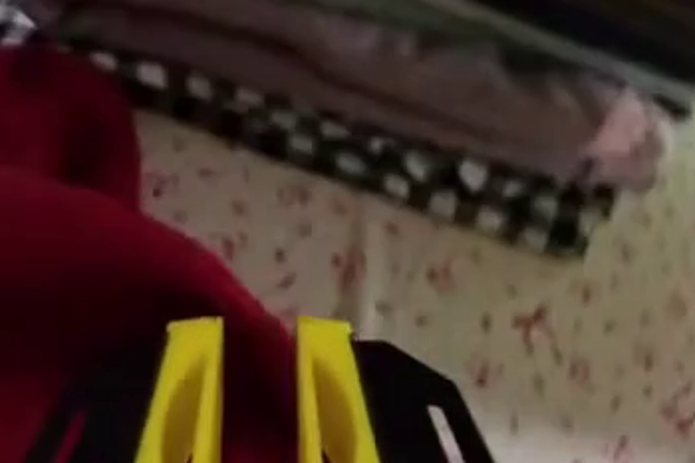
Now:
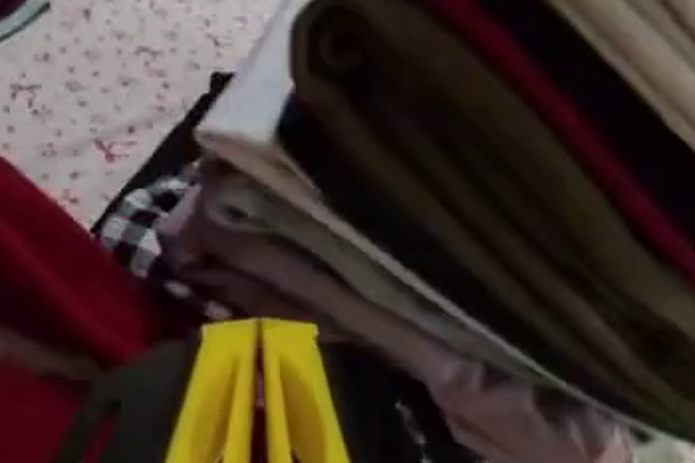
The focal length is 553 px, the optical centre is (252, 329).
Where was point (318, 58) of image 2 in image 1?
out of view
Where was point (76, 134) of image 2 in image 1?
out of view
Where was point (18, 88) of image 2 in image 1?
out of view
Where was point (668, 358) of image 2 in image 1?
out of view
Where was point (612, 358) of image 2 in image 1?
out of view
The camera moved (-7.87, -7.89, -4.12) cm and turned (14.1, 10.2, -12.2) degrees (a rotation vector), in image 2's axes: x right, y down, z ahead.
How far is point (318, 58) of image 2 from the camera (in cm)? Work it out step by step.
In image 1: out of view, so can't triangulate
Depth by eye ≈ 17.3 cm
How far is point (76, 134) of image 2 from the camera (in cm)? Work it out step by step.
In image 1: out of view, so can't triangulate
Depth by eye ≈ 38.9 cm
